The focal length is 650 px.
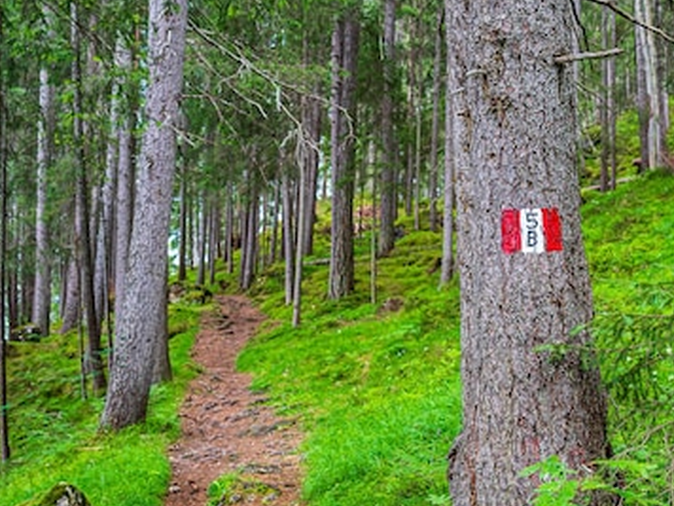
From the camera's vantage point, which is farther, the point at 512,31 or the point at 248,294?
the point at 248,294

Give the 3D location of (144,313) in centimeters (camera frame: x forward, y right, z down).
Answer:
(974, -272, 90)

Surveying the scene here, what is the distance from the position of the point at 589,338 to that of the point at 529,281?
0.37 m

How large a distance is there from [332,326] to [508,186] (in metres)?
13.3

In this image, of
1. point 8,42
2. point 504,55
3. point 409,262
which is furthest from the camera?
point 409,262

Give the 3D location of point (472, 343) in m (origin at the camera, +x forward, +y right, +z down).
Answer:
(3.00, 0.64, 0.43)

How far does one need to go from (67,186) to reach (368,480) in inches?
634

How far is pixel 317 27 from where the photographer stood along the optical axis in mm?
17856

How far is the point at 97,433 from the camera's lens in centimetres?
944

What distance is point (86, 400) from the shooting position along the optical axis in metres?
13.4

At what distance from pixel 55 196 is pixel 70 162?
2326mm

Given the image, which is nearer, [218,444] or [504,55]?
[504,55]

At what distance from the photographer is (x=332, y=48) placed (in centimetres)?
1985

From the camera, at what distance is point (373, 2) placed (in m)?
16.3

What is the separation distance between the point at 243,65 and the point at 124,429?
5.59 m

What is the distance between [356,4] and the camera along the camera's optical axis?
53.2ft

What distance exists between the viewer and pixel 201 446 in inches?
360

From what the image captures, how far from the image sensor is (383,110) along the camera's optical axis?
76.6 ft

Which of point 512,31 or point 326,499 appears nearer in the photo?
point 512,31

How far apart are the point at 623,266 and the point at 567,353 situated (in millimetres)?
9130

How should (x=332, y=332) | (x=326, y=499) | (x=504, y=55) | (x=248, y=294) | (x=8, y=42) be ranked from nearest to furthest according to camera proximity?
1. (x=504, y=55)
2. (x=326, y=499)
3. (x=8, y=42)
4. (x=332, y=332)
5. (x=248, y=294)

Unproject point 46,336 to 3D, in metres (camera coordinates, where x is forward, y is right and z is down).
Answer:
(24.61, -10.25, 3.06)

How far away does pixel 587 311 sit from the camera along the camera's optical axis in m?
2.88
